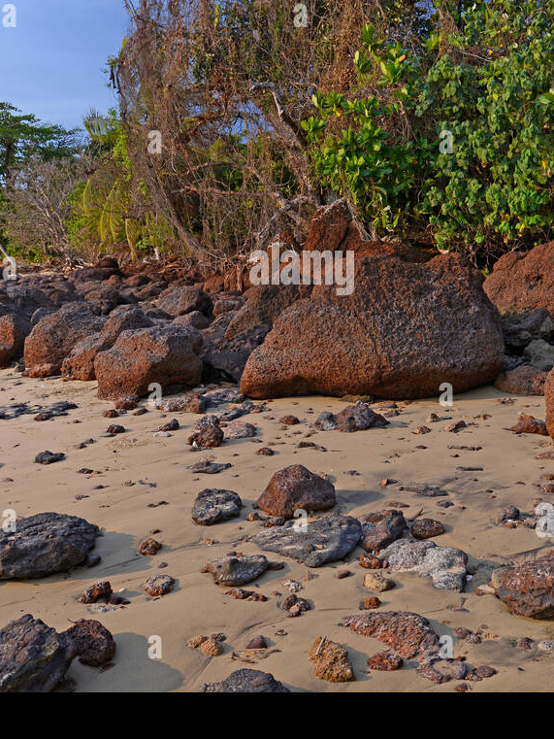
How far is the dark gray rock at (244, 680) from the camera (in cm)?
241.6
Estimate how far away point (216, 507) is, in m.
3.837
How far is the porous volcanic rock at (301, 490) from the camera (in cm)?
382.4
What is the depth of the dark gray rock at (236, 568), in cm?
315.6
